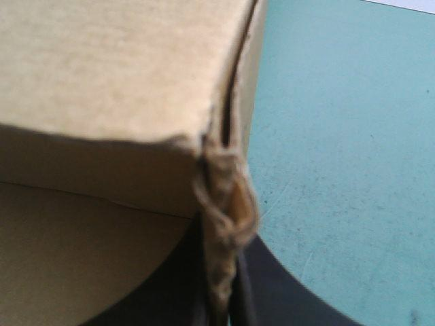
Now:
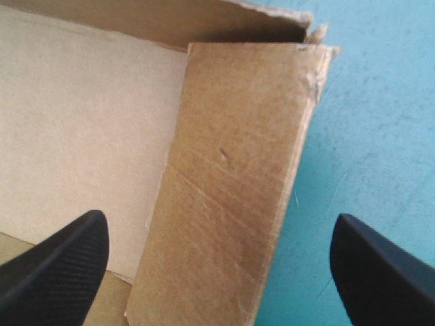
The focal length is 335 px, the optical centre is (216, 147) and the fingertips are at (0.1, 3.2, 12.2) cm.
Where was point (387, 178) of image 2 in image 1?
[347, 258]
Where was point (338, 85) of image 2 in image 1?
[296, 180]
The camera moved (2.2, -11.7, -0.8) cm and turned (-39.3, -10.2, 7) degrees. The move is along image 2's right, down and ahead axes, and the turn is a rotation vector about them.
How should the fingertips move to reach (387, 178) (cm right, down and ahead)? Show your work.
Match in image 1: (347, 258)
Lens distortion: small
With the camera's turn undone = (347, 258) rotated by (39.3, 10.2, -7) degrees = (429, -6)
Shift in y = -6 - 178 = -184 px
Pixels from centre = -6 - 147 = -153 px
Depth = (focal length * move down - pixels from centre * move ahead) / shift = (335 * (-11.7) - (-153) * (-0.8)) / (-184) = (-3919.5 - 122.4) / (-184) = -4041.9 / (-184) = 22.0 cm
Right of the camera = (x - centre x) * depth / focal length = (387 - 216) * 22.0 / 335 = 11.2 cm
Down from the camera = (y - centre y) * depth / focal length = (178 - 147) * 22.0 / 335 = 2.0 cm
Offset = (right, down, depth) - fingertips = (11.2, 2.0, 22.0) - (0.1, 3.2, 12.2) = (11.1, -1.2, 9.8) cm
Between the fingers? no
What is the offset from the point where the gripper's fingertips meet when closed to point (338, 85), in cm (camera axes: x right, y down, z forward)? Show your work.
Match in image 1: (296, 180)
Lens distortion: small
With the camera's turn undone = (296, 180) rotated by (39.3, 10.2, -7) degrees = (378, -103)
Shift in y = -103 - 85 = -188 px
Pixels from centre = -103 - 147 = -250 px
Depth = (focal length * move down - pixels from centre * move ahead) / shift = (335 * (-11.7) - (-250) * (-0.8)) / (-188) = (-3919.5 - 200) / (-188) = -4119.5 / (-188) = 21.9 cm
Right of the camera = (x - centre x) * depth / focal length = (338 - 216) * 21.9 / 335 = 8.0 cm
Down from the camera = (y - centre y) * depth / focal length = (85 - 147) * 21.9 / 335 = -4.1 cm
Offset = (right, down, depth) - fingertips = (8.0, -4.1, 21.9) - (0.1, 3.2, 12.2) = (7.9, -7.3, 9.7) cm
Between the fingers? no
